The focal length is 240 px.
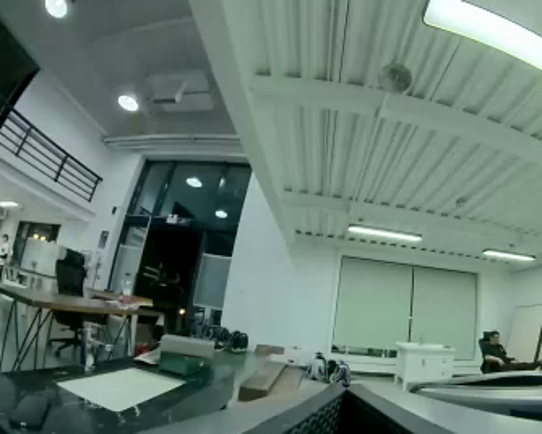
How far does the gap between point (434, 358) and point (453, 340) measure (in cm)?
145.0

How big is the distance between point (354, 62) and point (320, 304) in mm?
4379

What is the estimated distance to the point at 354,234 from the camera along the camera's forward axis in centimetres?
496.5

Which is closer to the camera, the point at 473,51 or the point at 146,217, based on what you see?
the point at 473,51

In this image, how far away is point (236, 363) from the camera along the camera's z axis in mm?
3730

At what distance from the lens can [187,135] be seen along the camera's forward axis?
20.956ft

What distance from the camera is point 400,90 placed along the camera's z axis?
133.2cm

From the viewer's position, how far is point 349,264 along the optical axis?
5100 millimetres

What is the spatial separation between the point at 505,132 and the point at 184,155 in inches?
271.09

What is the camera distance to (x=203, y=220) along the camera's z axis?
6.324 meters

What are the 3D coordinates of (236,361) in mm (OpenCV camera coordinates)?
(-713, 2428, 3834)

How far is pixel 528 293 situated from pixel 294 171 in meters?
5.737

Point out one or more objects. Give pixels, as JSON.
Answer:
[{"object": "ceiling lights", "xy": [508, 43]}]

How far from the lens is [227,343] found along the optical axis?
177.51 inches

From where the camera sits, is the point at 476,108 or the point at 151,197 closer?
the point at 476,108

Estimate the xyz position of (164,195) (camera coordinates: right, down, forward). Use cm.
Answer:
(-289.7, -61.7, 684.8)

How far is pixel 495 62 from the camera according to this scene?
1.127m

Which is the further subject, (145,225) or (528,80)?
(145,225)
